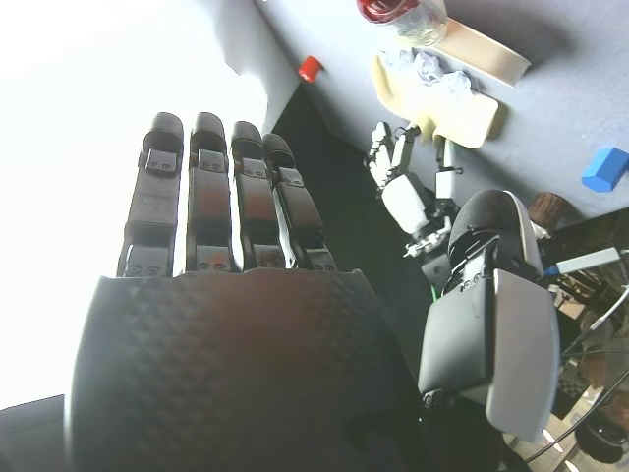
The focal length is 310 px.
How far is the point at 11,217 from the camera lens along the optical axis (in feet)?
1.385

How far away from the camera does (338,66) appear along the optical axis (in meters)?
0.543

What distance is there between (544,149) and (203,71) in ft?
1.741

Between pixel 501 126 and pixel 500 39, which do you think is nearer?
pixel 500 39

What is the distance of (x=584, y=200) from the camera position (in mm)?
431

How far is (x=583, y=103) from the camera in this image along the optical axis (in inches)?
11.55

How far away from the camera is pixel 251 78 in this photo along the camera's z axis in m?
0.592

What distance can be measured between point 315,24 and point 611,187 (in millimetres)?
443

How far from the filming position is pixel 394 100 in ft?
1.595

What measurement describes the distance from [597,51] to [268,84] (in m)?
0.538

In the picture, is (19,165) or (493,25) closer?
(493,25)

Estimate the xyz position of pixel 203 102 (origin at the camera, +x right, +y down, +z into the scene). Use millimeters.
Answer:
(-203, -253, 547)

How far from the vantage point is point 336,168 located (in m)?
0.901

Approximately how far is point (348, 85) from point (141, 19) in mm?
347

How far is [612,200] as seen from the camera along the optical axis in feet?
1.284

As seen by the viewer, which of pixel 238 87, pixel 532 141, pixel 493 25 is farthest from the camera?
pixel 238 87

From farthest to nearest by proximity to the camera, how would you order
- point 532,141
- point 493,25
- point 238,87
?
point 238,87
point 532,141
point 493,25

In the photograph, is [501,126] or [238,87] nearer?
[501,126]

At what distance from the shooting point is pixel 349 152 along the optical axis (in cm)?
89.7

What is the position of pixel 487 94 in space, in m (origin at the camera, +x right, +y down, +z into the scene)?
(0.205, -0.181, 0.367)

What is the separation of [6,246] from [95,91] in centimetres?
25.9

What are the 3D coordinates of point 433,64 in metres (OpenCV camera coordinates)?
(0.137, -0.213, 0.359)

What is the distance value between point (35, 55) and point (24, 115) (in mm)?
76
